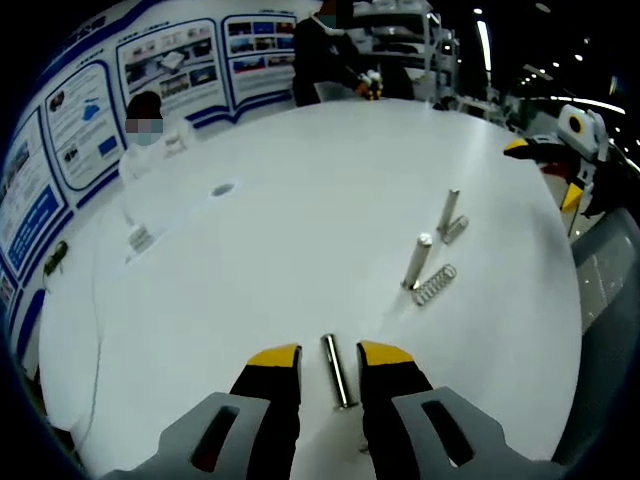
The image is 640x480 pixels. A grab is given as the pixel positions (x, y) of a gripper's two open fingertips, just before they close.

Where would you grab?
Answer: [[435, 198], [471, 220]]

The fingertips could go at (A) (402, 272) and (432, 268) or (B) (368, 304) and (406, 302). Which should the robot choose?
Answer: A

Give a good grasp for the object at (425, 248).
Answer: [[411, 250], [435, 268]]

